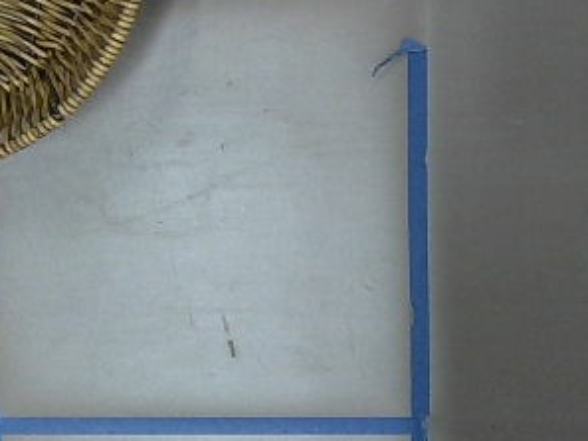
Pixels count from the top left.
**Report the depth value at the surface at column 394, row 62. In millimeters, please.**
451 millimeters

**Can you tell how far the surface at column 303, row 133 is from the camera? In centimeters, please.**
46.4 centimeters

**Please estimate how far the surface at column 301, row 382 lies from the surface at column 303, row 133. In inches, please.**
5.2 inches

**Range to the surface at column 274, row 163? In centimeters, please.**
46.9 centimeters

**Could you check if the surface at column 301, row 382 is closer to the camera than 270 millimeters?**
no

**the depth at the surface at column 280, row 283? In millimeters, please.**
482 millimeters

